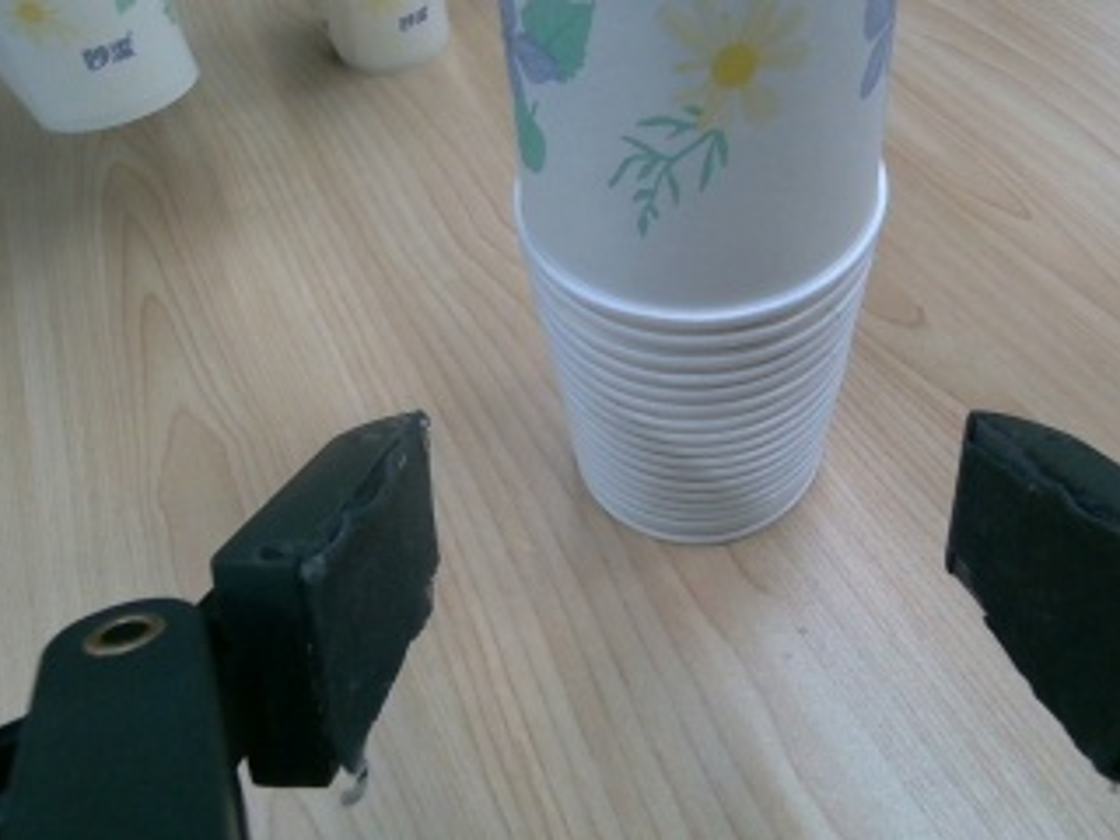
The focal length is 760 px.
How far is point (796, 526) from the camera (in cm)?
20.9
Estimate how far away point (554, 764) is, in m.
0.181
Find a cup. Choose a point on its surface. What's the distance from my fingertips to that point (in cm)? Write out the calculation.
Where the fingertips would meet: pixel (692, 464), depth ≈ 11.2 cm
Cup: pixel (404, 36), depth ≈ 32.8 cm
Ahead = object depth - fingertip depth = 32.8 - 11.2 = 21.6 cm
Right of the fingertips ≈ -10.8 cm
Down from the fingertips ≈ -17.3 cm
Distance = √(ahead² + right² + down²) = √(21.6² + (-10.8)² + (-17.3)²) = 29.7 cm
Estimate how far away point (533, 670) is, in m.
0.193
